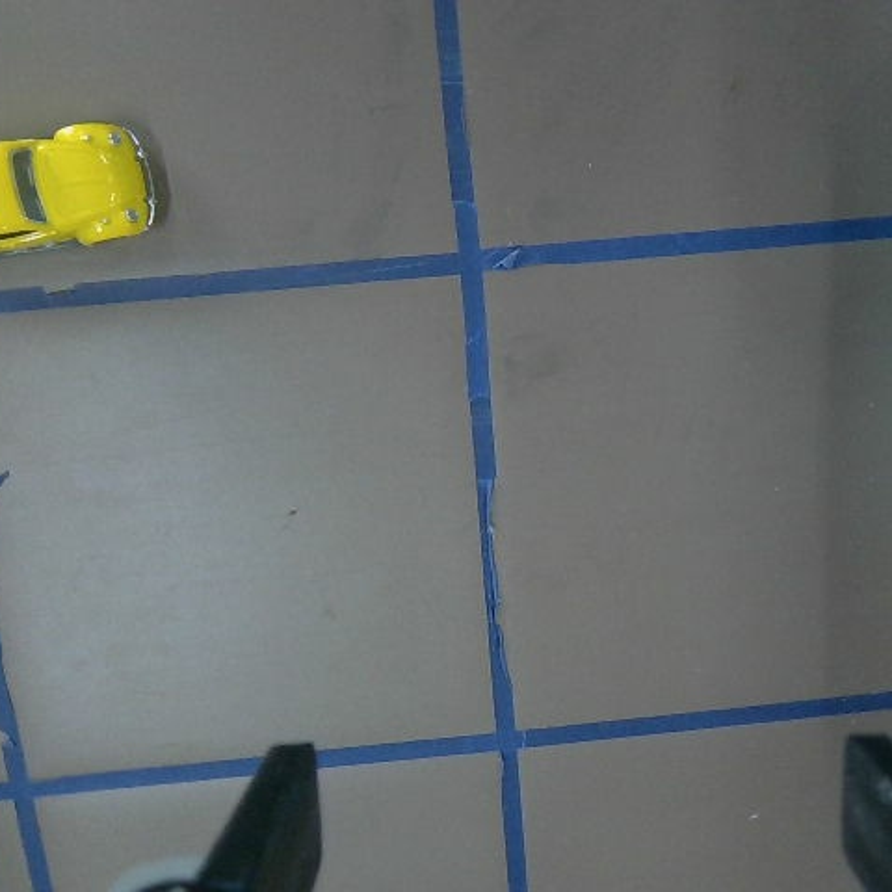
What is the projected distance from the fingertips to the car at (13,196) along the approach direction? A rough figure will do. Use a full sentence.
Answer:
The forward distance from the fingertips along the gripper's pointing direction to the car at (13,196) is 0.20 metres.
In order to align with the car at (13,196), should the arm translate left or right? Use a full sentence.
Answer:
Relative to my fingers, the car at (13,196) is on my left.
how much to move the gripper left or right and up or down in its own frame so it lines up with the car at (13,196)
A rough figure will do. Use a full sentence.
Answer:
To center the car at (13,196) on the tool axis, the gripper moves 0.21 metres to the left and 0.14 metres up.
